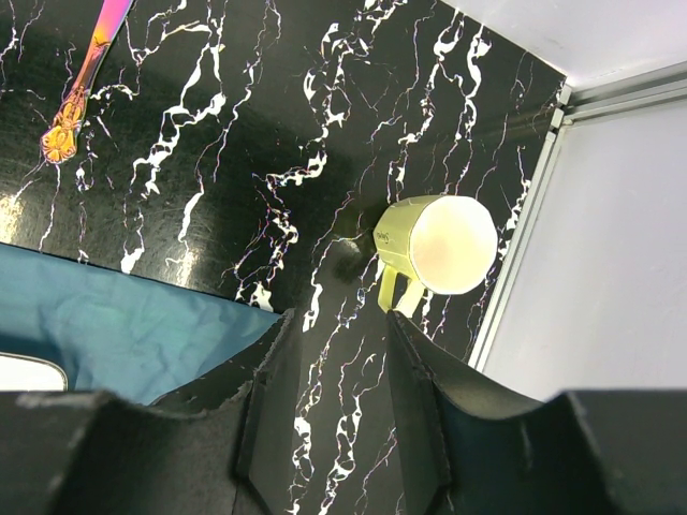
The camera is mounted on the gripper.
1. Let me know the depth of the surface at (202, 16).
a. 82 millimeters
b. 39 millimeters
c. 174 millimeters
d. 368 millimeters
d.
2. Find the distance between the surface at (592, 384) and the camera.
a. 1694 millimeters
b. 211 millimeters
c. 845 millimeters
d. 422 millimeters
d.
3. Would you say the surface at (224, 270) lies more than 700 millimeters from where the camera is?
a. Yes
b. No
b.
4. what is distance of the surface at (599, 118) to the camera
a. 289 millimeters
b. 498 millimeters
b.
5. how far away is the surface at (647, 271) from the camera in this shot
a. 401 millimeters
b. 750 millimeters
a.
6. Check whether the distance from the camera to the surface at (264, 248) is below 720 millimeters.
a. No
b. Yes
b.
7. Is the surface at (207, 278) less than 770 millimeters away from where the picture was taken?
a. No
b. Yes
b.
